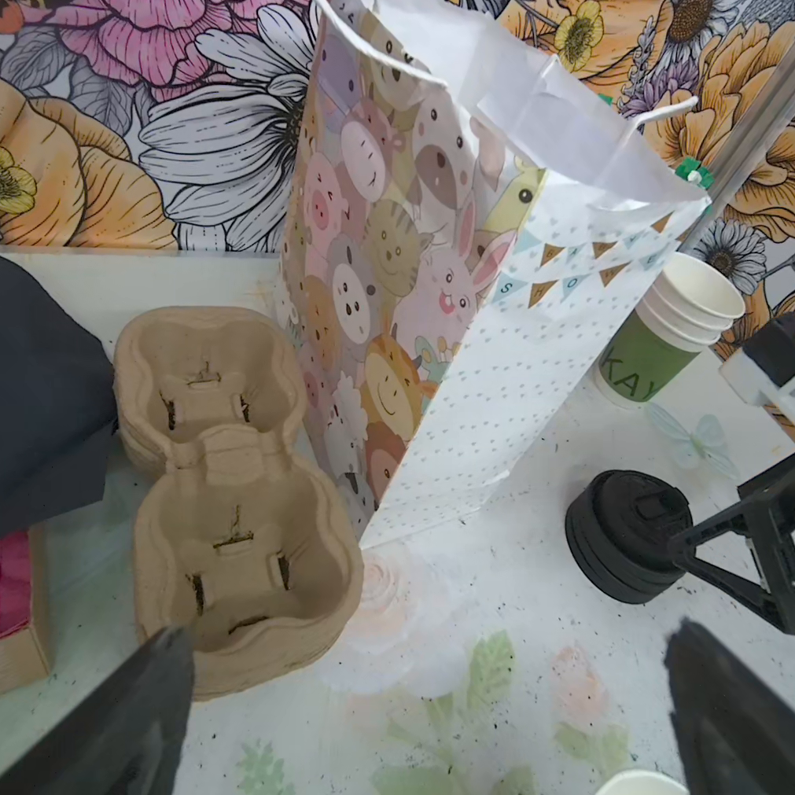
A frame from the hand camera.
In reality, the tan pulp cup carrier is 98 millimetres wide.
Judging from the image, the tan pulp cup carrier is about 213 millimetres long.
